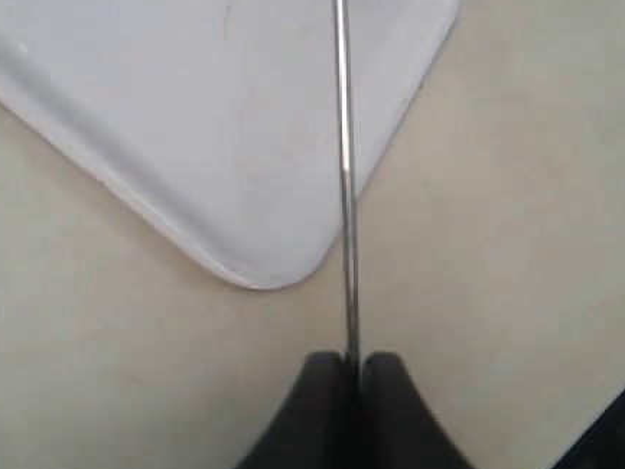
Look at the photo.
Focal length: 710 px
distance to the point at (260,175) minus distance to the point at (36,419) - 0.055 meters
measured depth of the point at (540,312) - 0.313 meters
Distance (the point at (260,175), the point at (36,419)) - 0.098 meters
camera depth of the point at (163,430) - 0.196 meters
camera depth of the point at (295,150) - 0.245 meters
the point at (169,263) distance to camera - 0.208 meters
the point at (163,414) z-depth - 0.197 meters
